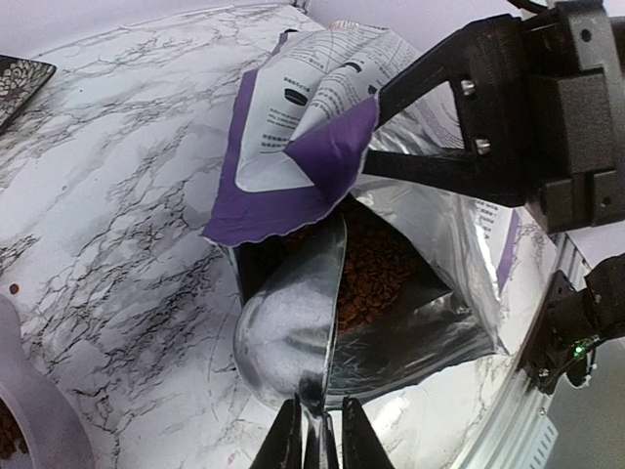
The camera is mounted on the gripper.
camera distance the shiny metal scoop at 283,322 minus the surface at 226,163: -2.6 inches
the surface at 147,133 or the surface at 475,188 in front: the surface at 475,188
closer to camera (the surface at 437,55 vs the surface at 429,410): the surface at 437,55
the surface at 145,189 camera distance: 10.7 inches
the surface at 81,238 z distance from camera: 9.1 inches
